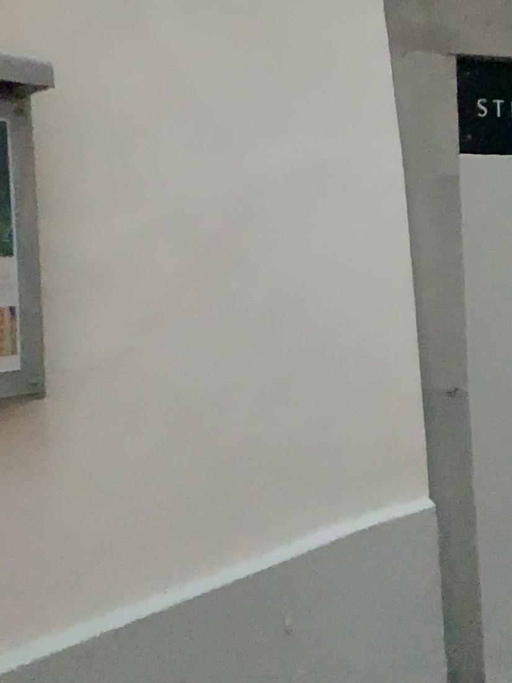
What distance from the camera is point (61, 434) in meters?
1.79

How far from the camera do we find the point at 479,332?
283 cm

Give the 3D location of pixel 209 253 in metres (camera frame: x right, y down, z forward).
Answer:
(-0.10, -0.19, 2.09)

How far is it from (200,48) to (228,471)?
2.99ft

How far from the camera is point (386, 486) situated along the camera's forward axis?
8.32 feet

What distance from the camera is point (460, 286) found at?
2.80m

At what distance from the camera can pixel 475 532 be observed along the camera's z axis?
2.85 m

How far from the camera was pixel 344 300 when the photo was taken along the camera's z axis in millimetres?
2449

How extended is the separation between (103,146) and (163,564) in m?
0.82

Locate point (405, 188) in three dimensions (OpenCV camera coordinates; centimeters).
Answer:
(41, -42, 265)

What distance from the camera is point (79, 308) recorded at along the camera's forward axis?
1822 millimetres

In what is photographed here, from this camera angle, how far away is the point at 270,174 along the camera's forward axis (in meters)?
2.27

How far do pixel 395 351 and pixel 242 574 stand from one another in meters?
0.76

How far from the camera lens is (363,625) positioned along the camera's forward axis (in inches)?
94.8

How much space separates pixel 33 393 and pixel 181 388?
394mm

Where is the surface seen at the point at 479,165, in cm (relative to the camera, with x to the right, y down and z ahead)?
(65, -51, 281)
